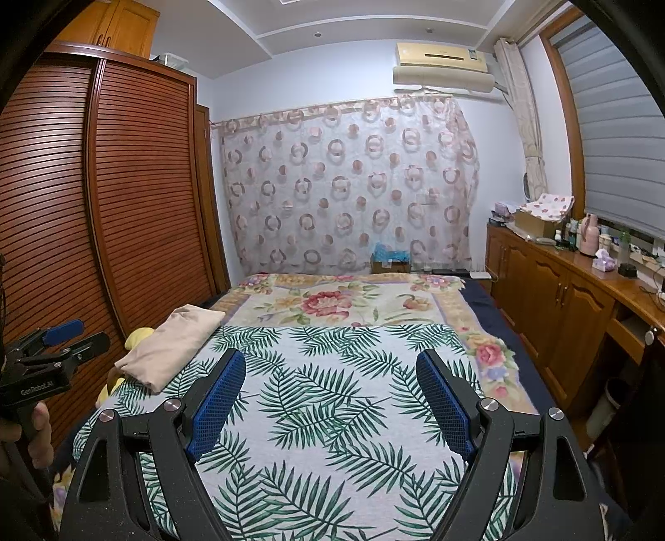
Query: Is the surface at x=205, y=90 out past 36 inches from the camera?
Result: yes
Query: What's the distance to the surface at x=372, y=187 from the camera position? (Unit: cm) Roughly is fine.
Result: It's roughly 202 centimeters from the lens.
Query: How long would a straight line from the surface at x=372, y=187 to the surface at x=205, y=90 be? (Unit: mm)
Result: About 1958 millimeters apart.
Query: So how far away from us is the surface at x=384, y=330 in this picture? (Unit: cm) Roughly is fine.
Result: Looks like 53 centimeters.
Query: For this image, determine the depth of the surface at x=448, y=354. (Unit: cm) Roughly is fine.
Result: Around 43 centimeters.
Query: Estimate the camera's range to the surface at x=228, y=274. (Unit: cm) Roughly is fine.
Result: The camera is 240 centimeters from the surface at x=228, y=274.
